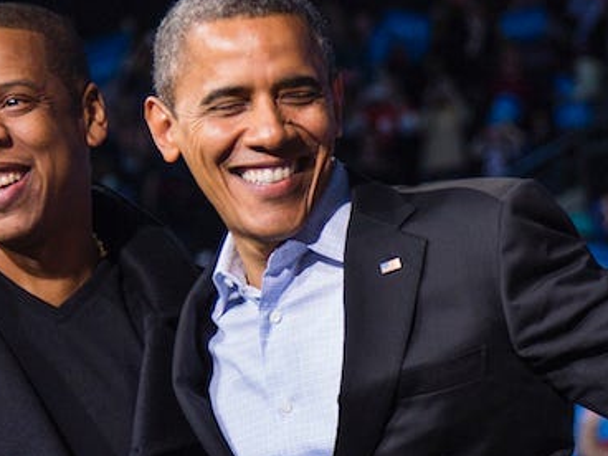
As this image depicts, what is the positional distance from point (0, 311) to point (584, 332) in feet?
2.56

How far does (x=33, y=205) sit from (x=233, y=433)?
1.31ft

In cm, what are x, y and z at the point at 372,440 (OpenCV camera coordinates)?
(7, 22, 250)

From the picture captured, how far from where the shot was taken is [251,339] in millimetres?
2668

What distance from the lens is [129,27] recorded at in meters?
16.0

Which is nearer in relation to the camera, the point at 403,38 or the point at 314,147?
the point at 314,147

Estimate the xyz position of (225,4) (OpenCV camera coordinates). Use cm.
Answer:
(-9, -25, 266)

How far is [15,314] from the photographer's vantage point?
9.50ft

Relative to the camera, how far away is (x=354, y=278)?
8.53 feet

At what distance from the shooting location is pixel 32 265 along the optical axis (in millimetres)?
2903

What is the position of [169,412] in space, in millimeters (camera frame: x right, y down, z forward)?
(-153, 209, 2694)

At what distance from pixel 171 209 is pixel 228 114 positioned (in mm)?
11119

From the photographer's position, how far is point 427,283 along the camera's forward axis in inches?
101

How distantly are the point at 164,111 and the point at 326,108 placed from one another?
0.20m

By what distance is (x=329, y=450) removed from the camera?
2.54 m

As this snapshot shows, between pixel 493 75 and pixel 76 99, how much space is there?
1169 cm

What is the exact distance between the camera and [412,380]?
2.52 metres

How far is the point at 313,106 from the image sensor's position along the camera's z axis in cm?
266

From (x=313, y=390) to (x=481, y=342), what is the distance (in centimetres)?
20
